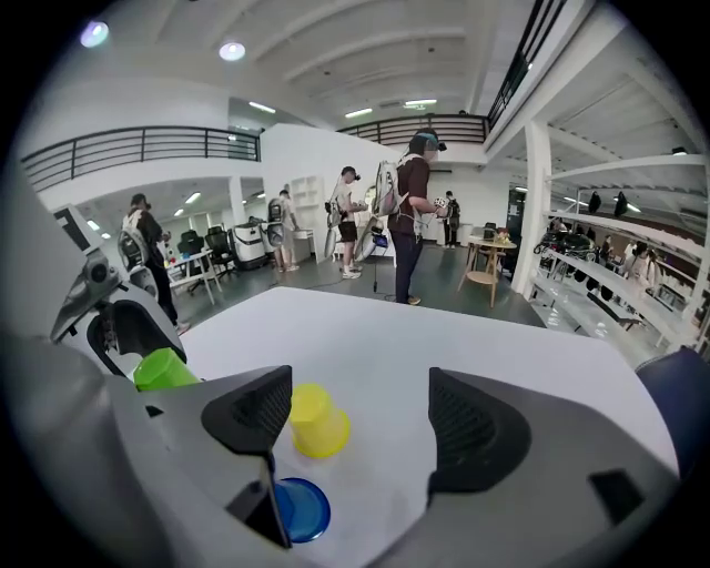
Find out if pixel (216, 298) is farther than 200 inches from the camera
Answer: Nope.
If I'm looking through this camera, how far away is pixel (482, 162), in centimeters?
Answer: 311.9 centimeters.
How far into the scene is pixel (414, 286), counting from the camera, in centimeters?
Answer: 230.7 centimeters, roughly.
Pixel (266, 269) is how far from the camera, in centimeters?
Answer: Roughly 350.3 centimeters from the viewpoint.
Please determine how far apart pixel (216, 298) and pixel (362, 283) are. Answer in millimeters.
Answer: My estimate is 2378 millimeters.
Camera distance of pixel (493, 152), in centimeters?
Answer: Somewhere near 255.0 centimeters.
